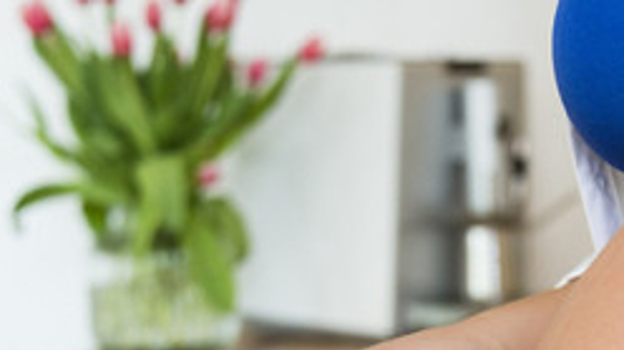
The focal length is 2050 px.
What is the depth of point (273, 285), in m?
2.006
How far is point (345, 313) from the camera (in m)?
1.926
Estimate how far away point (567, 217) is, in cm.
209.6
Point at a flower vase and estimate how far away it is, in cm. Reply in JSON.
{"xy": [154, 305], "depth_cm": 188.3}
